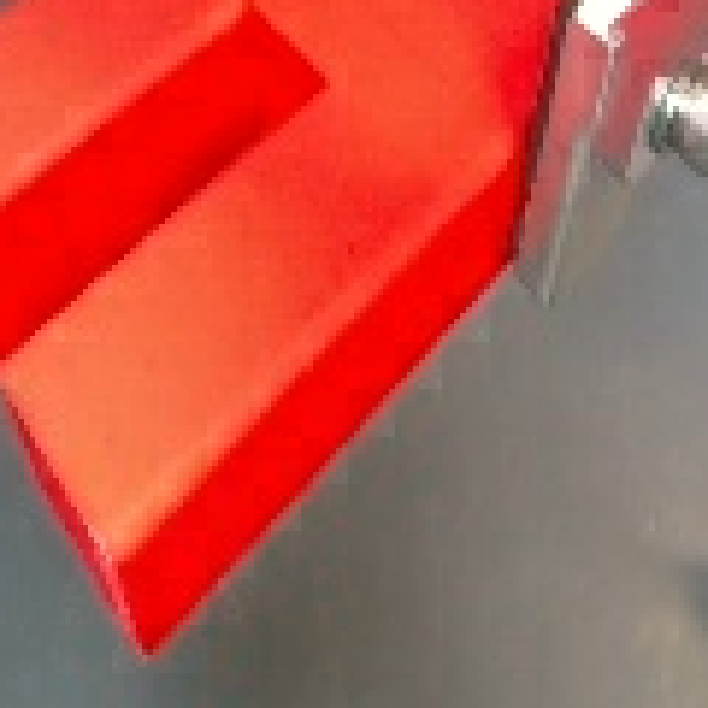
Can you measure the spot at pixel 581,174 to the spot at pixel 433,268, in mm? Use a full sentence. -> The segment joining the spot at pixel 581,174 and the spot at pixel 433,268 has a length of 23 mm.
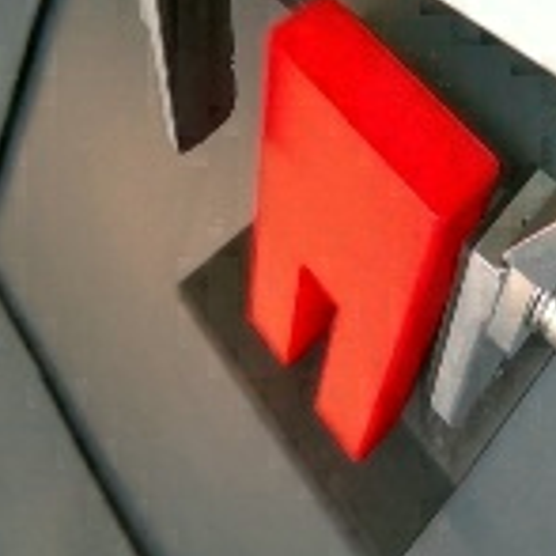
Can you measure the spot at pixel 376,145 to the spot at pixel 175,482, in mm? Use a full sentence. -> The segment joining the spot at pixel 376,145 and the spot at pixel 175,482 has a length of 202 mm.
